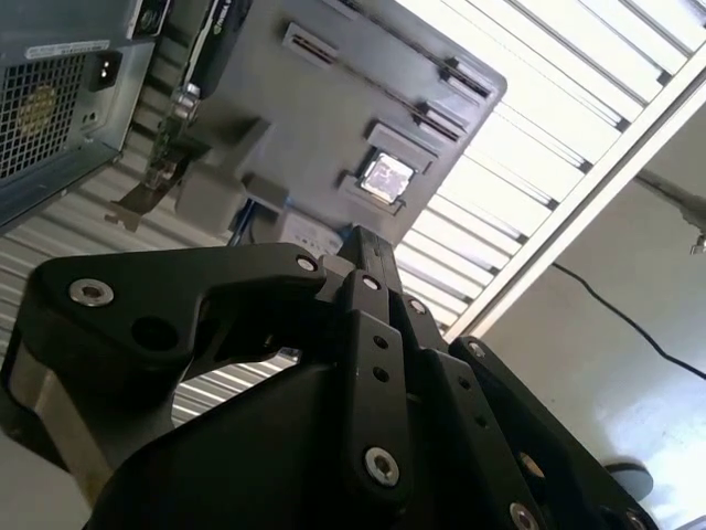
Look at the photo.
Question: Range to the square silver processor at pixel (386, 177)? Measure in centimetres. A rough figure will do. Return JSON.
Answer: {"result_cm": 34}

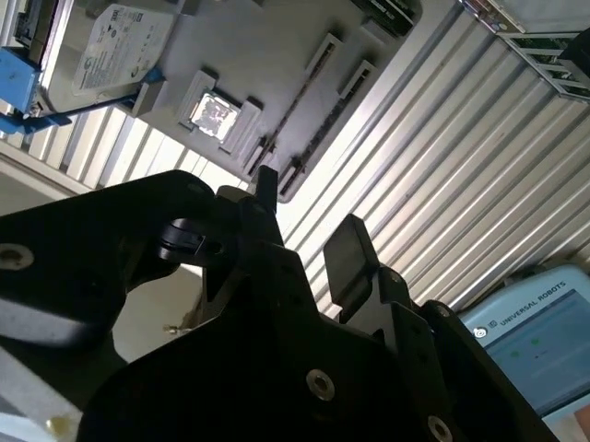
Question: Range to the square silver processor chip at pixel (214, 115)? Measure in centimetres. A rough figure will do. Return JSON.
Answer: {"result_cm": 33}

